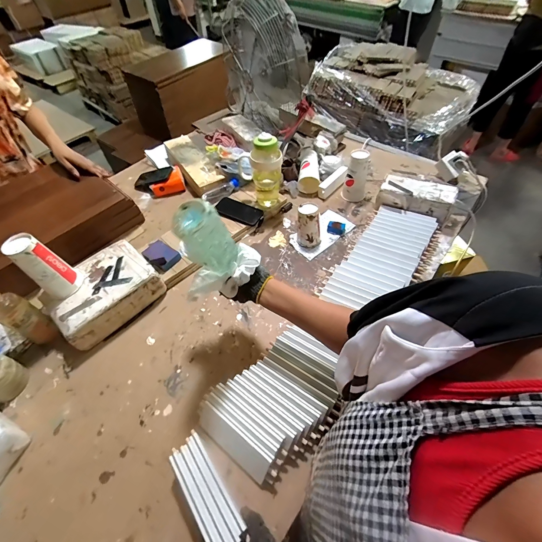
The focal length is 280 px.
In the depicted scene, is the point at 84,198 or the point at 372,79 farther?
the point at 372,79

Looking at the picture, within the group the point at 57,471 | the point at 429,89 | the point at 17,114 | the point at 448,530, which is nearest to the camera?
the point at 448,530

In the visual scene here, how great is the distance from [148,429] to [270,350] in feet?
1.03

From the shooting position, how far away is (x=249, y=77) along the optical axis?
114.1cm

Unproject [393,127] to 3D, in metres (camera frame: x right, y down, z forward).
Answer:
(0.720, -0.841, 1.661)

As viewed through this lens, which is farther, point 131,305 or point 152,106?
point 152,106

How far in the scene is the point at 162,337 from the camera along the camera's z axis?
0.75 meters

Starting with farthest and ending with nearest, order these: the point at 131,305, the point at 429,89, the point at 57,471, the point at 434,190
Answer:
the point at 429,89
the point at 434,190
the point at 131,305
the point at 57,471

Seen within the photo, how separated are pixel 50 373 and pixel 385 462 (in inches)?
31.50

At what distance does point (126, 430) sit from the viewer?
621 millimetres

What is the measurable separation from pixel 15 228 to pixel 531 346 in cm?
119.9

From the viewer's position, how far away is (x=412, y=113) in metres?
1.56

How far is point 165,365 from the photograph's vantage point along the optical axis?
27.63 inches

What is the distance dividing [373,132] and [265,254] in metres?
1.32

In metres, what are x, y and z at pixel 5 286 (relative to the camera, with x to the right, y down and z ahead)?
(-0.763, 0.045, 0.814)

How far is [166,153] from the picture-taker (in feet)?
4.02

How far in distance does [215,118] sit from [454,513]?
1.64 m

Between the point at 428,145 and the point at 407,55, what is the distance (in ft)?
2.85

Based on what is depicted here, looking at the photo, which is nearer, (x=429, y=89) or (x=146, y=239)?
(x=146, y=239)

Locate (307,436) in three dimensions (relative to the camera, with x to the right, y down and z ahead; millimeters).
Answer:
(72, 324, 552)

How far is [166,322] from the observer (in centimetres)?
78.0

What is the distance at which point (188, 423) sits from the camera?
61.9 centimetres

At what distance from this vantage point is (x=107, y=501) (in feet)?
1.78
